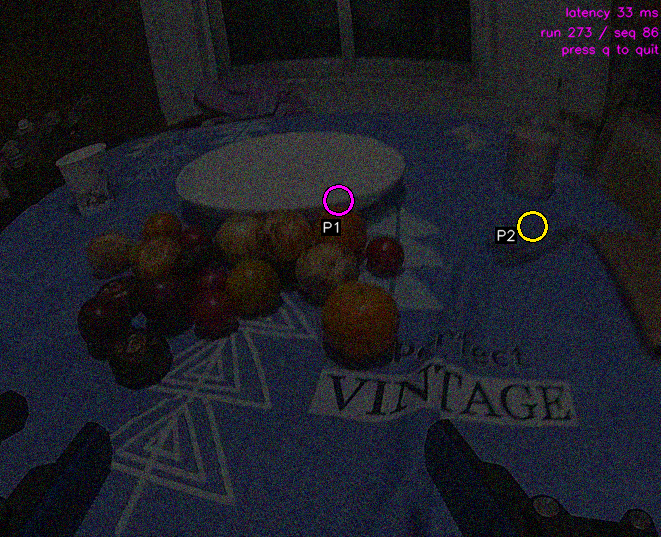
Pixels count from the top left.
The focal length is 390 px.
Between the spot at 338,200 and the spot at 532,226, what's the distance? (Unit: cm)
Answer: 21.0 centimetres.
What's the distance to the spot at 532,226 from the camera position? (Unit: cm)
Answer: 37.0 centimetres.
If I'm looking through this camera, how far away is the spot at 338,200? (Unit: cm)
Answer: 33.5 centimetres.
